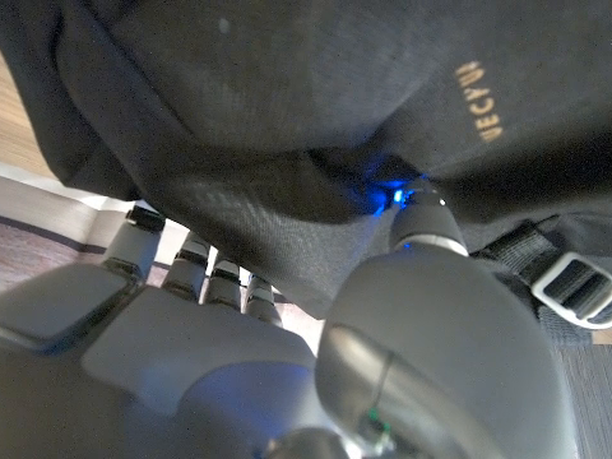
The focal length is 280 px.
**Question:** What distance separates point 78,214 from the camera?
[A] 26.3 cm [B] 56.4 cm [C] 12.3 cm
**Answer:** A

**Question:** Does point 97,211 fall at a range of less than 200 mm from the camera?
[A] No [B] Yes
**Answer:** A

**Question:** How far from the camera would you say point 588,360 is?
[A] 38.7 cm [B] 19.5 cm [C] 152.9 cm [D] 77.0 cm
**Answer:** C

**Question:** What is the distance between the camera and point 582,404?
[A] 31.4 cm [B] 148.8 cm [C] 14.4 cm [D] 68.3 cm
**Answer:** B

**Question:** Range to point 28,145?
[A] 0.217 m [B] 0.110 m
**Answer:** A

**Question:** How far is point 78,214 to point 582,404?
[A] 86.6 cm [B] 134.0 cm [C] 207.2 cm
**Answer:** C

